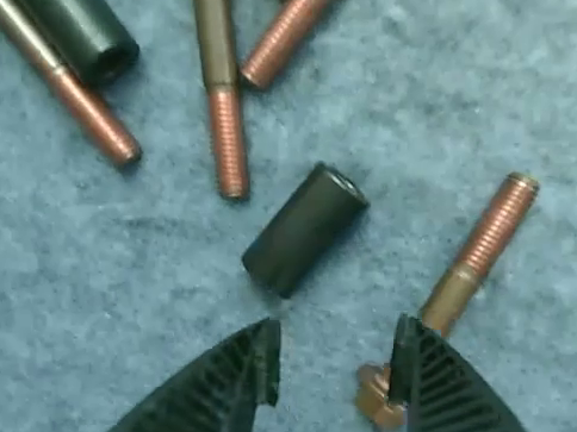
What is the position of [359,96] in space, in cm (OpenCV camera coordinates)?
(1.9, -3.2, 14.5)

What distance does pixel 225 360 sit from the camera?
0.110m

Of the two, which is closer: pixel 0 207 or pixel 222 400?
pixel 222 400

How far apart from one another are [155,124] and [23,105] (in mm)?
41

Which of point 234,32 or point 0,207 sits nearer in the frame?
point 234,32

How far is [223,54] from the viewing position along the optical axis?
0.466 feet

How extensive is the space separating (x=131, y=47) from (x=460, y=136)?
0.090m

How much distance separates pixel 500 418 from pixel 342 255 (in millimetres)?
67

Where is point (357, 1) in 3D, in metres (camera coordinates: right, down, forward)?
(0.018, -0.056, 0.142)

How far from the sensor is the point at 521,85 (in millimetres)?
136

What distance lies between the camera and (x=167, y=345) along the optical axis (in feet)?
0.536

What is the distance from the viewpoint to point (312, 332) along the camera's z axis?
15.4cm

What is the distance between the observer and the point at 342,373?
0.504 feet

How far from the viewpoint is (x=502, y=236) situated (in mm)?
134

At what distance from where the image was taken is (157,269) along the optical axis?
0.529 feet

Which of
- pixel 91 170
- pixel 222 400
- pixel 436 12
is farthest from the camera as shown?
pixel 91 170

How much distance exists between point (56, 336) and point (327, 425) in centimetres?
8.8

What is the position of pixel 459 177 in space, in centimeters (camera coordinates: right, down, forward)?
(4.6, -1.0, 14.1)

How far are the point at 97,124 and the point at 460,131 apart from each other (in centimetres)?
9.9

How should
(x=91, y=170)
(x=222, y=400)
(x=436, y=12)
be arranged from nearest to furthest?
(x=222, y=400), (x=436, y=12), (x=91, y=170)

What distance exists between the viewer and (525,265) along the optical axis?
0.460 feet

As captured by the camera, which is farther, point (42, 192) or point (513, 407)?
point (42, 192)

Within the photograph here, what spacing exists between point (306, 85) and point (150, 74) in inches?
1.75
